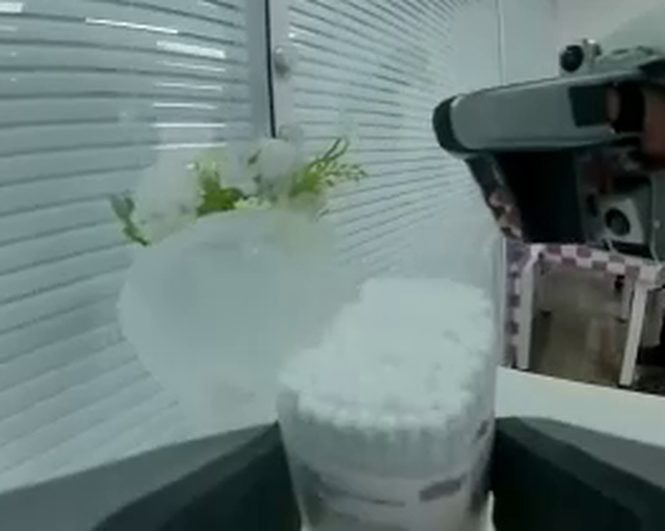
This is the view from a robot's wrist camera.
**Of the spot at pixel <74, 178> and the spot at pixel <656, 226>, which lies nearer to the camera?**
the spot at pixel <656, 226>

**Measured from the camera, is the spot at pixel <651, 150> farther than the spot at pixel <438, 244>? True or false?**
False.

**How far away from the viewer does the spot at pixel <461, 201> sit?**
40.8 inches.

**Can you tell if the spot at pixel <555, 16> is closer to the camera than the spot at pixel <178, 198>? True or false?**
False.

**how far away is the spot at pixel <438, 244> from the spot at pixel <74, 178>**
Looks like 31.6 inches.

**Distance, the spot at pixel <461, 201> to the spot at pixel <656, 226>?**
~36.2 inches

